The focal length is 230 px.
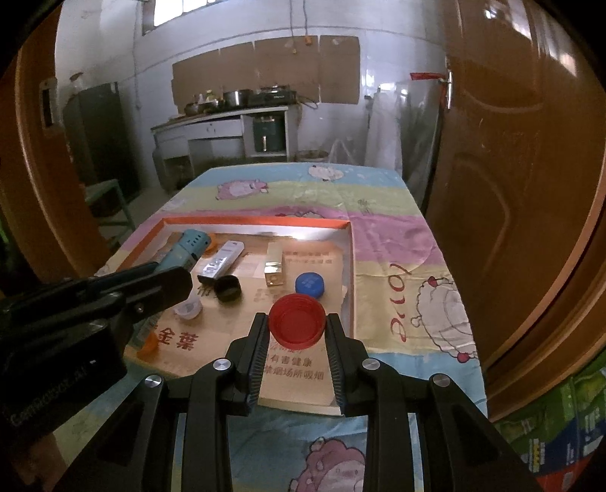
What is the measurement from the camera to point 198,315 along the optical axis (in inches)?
9.06

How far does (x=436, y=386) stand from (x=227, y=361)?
76mm

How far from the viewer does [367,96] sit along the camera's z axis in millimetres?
1576

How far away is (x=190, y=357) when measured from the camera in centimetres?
19.3

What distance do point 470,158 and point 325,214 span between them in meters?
0.61

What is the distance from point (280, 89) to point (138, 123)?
73.47 inches

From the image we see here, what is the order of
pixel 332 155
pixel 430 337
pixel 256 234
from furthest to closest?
pixel 332 155 → pixel 256 234 → pixel 430 337

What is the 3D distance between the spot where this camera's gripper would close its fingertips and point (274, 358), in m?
0.09

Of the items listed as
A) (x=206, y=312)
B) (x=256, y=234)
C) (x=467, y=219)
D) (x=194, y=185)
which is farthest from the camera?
(x=467, y=219)

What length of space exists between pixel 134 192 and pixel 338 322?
304.6 cm

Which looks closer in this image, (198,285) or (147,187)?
(198,285)

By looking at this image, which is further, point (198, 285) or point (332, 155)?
point (332, 155)

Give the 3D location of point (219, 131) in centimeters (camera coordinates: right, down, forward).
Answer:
(-59.2, -95.4, 148.9)

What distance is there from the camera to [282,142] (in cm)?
159.4

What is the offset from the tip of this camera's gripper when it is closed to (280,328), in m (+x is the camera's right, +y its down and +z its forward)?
(-0.011, 0.000, -0.010)

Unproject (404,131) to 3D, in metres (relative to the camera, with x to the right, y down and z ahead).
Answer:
(0.725, -0.880, 1.310)

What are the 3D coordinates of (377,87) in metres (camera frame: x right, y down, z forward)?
(0.671, -1.466, 1.508)

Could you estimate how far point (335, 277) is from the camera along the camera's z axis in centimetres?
26.1

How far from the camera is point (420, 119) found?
1188 millimetres

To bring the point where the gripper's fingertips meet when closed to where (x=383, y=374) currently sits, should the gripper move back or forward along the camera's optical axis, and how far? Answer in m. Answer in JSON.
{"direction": "back", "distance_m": 0.058}

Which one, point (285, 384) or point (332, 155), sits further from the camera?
point (332, 155)

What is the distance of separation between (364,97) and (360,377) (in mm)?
2142

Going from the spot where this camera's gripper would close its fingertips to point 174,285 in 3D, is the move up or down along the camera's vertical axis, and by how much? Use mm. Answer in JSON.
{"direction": "up", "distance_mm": 23}

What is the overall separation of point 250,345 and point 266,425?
0.11 metres

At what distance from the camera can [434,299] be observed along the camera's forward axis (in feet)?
0.77

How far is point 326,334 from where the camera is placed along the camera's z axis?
0.358ft

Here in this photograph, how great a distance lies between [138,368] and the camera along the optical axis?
0.582 feet
